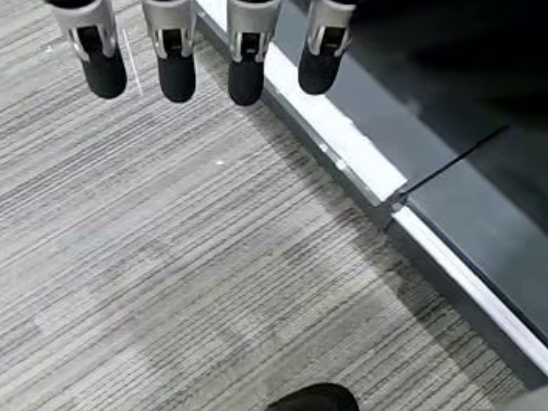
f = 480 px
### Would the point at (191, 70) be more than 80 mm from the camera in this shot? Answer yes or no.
Yes

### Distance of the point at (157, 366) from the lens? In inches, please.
Approximately 24.2 in

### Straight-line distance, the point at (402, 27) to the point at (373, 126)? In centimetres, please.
Approximately 50.2 cm

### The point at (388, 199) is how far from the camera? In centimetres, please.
Approximately 54.3 cm

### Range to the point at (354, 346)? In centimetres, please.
Approximately 63.1 cm

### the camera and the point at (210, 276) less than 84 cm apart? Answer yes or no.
Yes

